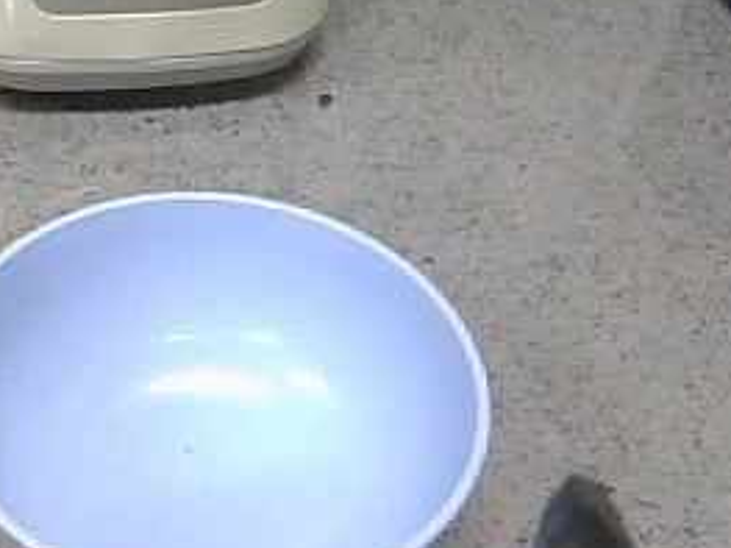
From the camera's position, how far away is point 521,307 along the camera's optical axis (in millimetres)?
443

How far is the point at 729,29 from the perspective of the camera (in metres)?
0.581

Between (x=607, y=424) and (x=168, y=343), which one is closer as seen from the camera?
(x=168, y=343)

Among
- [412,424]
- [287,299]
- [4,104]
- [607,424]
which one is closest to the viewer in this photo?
[412,424]

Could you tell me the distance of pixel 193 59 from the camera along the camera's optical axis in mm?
474

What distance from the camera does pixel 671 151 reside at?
1.686 feet

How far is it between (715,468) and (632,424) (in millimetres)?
26

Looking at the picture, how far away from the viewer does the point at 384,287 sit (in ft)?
1.210

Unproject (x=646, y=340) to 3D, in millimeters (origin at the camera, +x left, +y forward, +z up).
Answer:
(-86, 439, -21)

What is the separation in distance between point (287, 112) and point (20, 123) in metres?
0.096

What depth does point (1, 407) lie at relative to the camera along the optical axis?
13.44 inches

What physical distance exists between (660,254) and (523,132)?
7.3 centimetres

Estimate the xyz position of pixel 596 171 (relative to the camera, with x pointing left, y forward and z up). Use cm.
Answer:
(-8.0, 50.0, 3.6)

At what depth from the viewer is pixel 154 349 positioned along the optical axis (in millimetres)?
381

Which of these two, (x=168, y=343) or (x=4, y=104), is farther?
(x=4, y=104)

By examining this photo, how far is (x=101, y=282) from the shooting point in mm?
370

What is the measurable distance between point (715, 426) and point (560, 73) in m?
0.178

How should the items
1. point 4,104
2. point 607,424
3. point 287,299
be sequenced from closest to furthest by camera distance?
point 287,299
point 607,424
point 4,104

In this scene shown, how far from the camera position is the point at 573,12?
1.889 ft

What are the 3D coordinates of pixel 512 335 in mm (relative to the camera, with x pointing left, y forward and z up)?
(-45, 433, -19)

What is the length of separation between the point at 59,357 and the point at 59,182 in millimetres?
109

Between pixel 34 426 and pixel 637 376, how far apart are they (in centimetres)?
18.4
